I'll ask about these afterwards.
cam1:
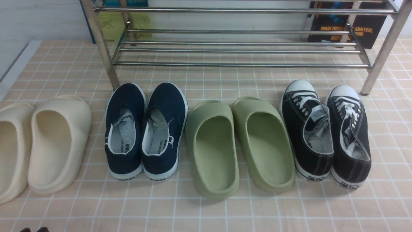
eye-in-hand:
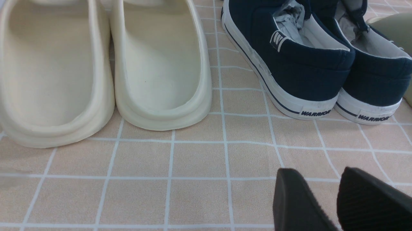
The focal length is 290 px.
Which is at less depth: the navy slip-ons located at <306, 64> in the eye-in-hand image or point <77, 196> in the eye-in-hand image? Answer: Point <77, 196> in the eye-in-hand image.
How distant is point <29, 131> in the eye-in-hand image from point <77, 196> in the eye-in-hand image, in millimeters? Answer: 78 millimeters.
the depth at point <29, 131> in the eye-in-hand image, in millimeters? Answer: 275 millimeters.
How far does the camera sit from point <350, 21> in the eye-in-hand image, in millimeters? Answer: 379 millimeters.
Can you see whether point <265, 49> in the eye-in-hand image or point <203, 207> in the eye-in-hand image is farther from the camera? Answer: Point <265, 49> in the eye-in-hand image.
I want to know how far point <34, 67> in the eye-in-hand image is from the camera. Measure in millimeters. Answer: 341 millimeters.
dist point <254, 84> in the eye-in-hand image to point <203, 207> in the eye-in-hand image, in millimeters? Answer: 197 millimeters.
